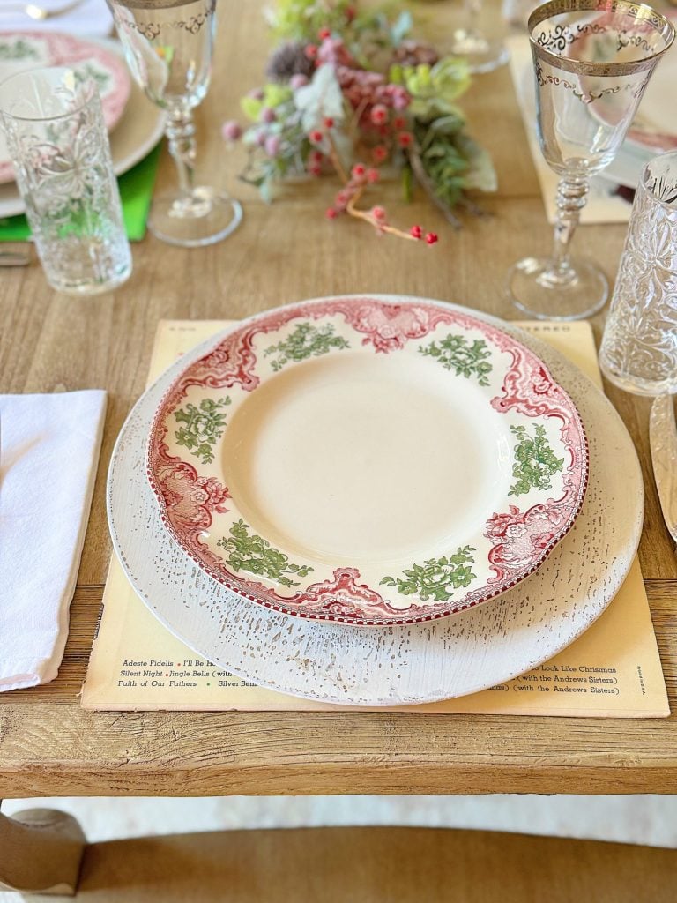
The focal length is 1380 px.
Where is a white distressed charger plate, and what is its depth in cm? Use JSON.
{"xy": [397, 646], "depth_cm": 78.1}
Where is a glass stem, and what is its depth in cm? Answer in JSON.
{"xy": [567, 225], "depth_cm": 98.3}
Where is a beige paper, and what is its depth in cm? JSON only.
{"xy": [542, 690], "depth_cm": 77.5}
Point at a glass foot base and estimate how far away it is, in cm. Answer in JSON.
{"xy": [557, 292], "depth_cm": 101.1}
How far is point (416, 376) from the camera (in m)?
0.916
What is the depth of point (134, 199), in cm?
110.7
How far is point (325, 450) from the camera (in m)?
0.876
